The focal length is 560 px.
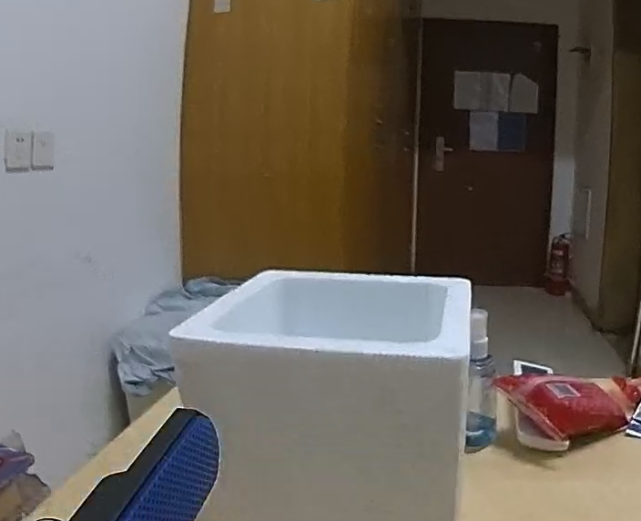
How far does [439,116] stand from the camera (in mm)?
4079

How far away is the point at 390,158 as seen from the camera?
2815 millimetres

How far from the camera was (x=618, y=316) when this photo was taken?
9.389 ft

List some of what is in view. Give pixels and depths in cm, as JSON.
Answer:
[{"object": "white foam box", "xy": [329, 419], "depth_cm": 30.2}]

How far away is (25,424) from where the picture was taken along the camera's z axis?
1167 millimetres

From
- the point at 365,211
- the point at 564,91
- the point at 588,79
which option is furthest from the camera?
the point at 564,91

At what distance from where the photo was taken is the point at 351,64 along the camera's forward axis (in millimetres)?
1738

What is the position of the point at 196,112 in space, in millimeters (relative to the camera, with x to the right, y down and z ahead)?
(-442, -497, 1857)

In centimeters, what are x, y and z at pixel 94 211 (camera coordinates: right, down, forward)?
(-62.3, -12.6, 143.8)

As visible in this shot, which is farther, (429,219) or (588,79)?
(429,219)

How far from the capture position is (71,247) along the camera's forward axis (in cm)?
135.2

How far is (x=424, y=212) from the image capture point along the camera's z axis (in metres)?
4.231

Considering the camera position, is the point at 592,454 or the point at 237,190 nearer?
the point at 592,454

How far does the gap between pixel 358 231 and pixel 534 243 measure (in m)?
2.472

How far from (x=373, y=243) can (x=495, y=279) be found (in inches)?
82.86

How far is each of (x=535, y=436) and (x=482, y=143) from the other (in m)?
3.865

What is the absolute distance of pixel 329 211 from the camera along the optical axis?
1801 millimetres

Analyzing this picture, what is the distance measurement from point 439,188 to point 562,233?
39.91 inches
